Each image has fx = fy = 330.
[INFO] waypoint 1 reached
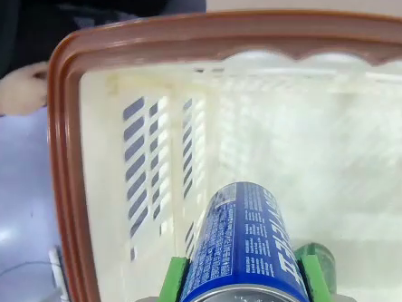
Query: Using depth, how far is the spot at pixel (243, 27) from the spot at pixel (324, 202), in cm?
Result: 23.7cm
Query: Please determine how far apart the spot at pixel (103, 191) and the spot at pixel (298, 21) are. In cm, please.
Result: 11.5cm
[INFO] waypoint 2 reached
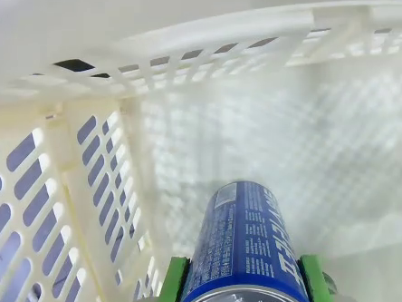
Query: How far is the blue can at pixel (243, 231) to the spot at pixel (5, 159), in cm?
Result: 10.1cm
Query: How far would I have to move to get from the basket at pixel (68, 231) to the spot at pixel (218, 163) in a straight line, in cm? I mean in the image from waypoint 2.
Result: 11.4cm
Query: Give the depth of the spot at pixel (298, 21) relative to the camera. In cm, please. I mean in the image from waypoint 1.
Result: 9.4cm
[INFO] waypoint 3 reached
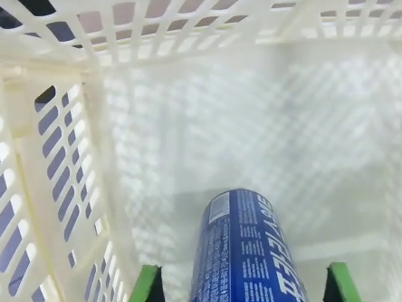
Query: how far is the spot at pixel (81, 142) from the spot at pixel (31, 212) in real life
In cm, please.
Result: 7.2cm
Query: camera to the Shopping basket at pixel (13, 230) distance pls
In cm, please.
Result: 11.7cm
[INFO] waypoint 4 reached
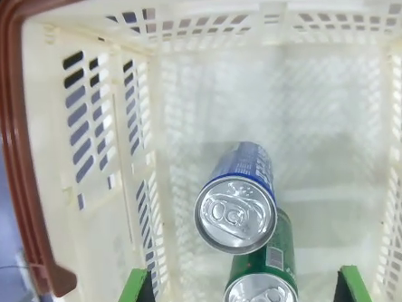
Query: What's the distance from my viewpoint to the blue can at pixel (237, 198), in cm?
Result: 19.3cm
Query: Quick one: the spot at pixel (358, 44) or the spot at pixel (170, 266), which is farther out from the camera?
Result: The spot at pixel (170, 266)
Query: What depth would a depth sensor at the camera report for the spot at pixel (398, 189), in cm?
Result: 26.1cm
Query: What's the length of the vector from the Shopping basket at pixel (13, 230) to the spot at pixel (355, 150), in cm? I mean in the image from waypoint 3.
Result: 20.4cm
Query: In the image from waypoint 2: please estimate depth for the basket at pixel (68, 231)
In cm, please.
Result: 13.9cm
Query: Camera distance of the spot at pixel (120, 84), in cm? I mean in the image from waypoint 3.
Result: 20.8cm
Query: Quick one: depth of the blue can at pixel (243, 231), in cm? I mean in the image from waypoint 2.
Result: 13.6cm
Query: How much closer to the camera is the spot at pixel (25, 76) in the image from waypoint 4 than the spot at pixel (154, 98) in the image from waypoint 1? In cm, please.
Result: 7.0cm
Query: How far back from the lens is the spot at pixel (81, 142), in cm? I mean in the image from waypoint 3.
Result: 19.6cm
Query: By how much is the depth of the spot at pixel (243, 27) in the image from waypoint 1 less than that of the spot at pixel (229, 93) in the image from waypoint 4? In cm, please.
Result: 21.0cm
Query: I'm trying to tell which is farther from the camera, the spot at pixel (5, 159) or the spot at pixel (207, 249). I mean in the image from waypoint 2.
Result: The spot at pixel (207, 249)
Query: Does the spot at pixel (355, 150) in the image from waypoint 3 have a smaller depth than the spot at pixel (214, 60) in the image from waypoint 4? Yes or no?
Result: Yes
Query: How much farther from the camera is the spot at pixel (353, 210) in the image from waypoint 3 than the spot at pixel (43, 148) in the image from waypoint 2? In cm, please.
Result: 8.1cm
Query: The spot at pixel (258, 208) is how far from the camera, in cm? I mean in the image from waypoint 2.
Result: 16.2cm
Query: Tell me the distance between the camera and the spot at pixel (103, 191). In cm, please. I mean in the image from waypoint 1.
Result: 15.5cm
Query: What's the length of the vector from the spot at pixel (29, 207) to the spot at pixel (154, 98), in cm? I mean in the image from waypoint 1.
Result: 169.4cm
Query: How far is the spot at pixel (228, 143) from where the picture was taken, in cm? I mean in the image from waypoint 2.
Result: 21.8cm
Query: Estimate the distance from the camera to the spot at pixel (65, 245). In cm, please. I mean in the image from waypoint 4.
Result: 16.4cm
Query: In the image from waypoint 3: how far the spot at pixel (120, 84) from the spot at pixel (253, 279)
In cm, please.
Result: 15.0cm
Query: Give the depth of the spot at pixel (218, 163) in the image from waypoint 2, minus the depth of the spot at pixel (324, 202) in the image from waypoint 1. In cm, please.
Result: -7.2cm
